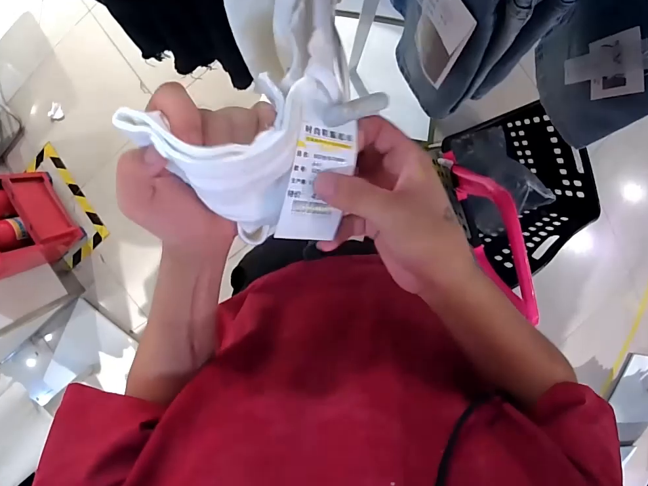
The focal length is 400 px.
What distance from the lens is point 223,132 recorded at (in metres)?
0.21

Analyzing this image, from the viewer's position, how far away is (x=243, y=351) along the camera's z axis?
0.36 metres

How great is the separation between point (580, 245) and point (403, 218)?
5.458 feet

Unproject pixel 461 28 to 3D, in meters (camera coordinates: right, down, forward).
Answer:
(0.127, -0.181, 0.302)

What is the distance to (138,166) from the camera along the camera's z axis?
19.6 cm

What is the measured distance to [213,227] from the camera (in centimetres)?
25.7

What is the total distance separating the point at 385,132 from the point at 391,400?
18.7 cm

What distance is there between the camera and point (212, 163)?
18.9 cm

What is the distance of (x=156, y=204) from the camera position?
223 millimetres

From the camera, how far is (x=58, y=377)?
155.8 cm

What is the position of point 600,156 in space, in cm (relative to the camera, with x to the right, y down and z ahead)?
(125.3, -33.0, 145.8)

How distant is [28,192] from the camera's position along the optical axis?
1206 mm

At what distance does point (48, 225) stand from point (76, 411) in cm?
124.2

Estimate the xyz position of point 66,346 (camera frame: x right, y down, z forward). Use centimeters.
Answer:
(-116.8, 52.1, 155.2)

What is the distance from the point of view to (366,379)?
29.3cm
